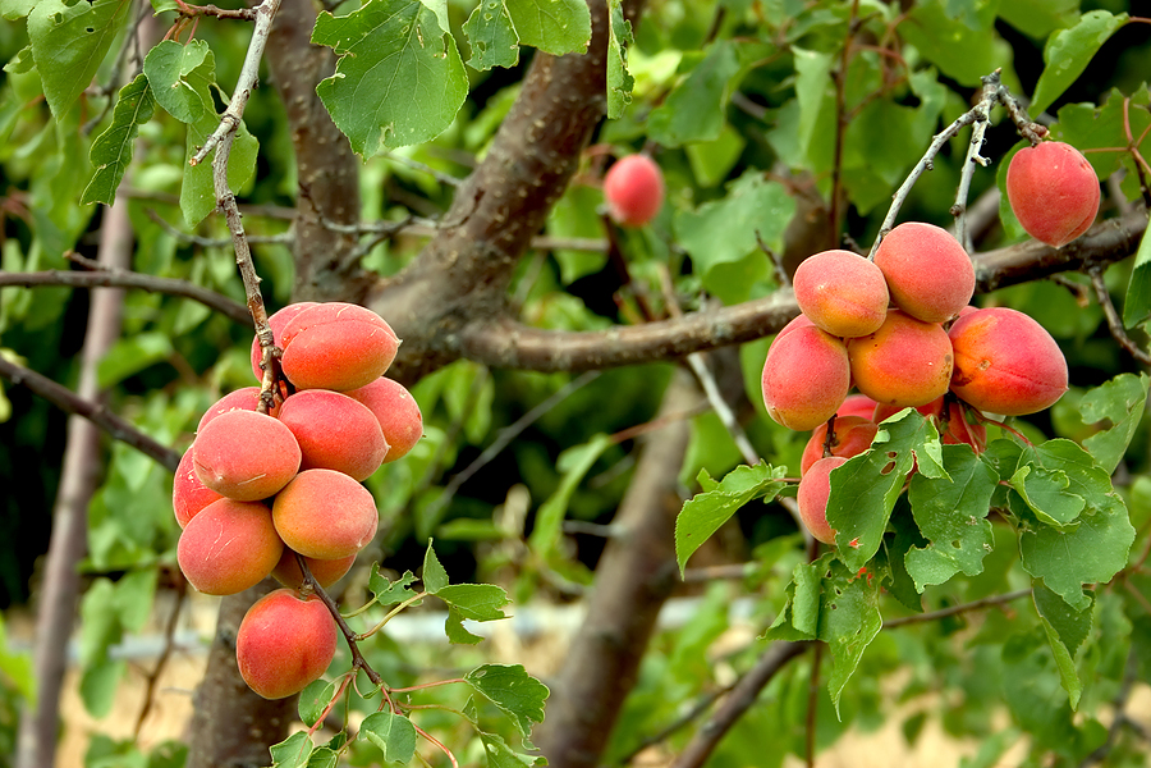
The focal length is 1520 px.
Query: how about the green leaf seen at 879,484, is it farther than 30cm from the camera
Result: Yep
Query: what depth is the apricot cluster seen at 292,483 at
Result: About 57.8cm
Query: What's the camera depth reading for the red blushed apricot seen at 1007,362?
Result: About 61.4cm
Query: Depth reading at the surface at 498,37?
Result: About 62.2cm
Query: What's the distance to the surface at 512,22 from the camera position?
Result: About 62.3cm
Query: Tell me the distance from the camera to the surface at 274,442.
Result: About 56.3cm
